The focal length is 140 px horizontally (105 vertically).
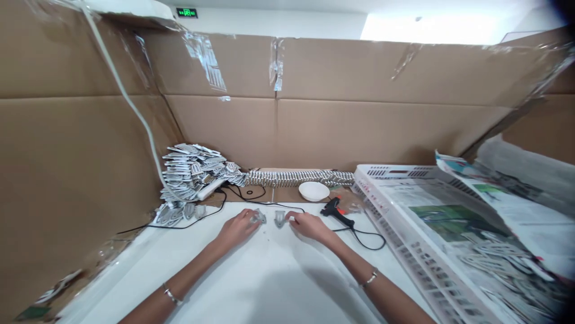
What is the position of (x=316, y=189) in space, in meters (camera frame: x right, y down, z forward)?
(0.138, 0.150, 0.562)

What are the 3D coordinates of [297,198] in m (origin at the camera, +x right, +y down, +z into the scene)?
(0.062, 0.201, 0.566)

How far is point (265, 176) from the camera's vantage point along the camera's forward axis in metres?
0.599

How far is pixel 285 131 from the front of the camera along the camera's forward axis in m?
0.527

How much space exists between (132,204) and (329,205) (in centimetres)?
62.2

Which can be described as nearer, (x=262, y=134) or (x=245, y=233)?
(x=245, y=233)

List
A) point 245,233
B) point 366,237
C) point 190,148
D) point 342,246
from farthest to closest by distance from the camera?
point 190,148 > point 366,237 > point 245,233 > point 342,246

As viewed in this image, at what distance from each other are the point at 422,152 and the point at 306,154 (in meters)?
0.512

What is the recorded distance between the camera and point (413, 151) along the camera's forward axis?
2.024ft

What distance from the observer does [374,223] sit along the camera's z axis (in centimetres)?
46.0

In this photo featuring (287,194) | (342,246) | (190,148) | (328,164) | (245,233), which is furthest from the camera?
(328,164)

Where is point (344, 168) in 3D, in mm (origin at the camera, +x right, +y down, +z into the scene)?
(299, 45, 671)

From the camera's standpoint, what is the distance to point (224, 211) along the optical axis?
49.7cm

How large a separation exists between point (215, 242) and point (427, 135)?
0.869 m

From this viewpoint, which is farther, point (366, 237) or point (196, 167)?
point (196, 167)

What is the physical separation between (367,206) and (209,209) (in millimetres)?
573

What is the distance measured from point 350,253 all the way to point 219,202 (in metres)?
0.446

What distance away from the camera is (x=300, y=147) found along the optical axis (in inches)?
22.80

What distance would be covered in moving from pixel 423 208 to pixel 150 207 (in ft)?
2.960

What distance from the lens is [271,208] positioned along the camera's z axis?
0.521 m

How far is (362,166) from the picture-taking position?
1.902 ft

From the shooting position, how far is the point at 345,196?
0.557 metres

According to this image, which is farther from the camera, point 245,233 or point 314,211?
point 314,211
